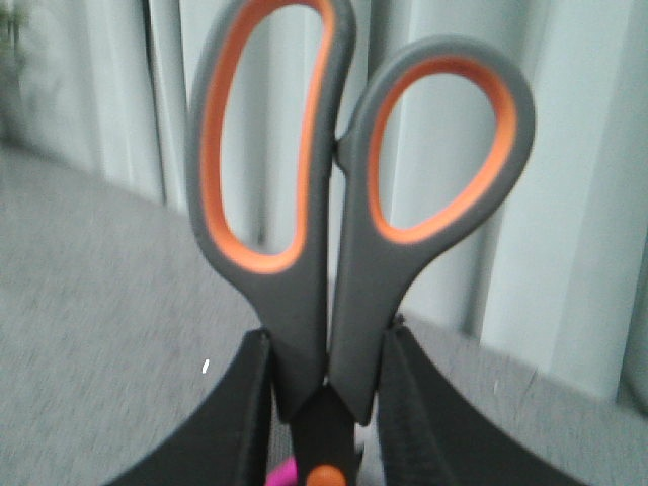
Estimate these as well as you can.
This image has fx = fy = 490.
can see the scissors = Yes
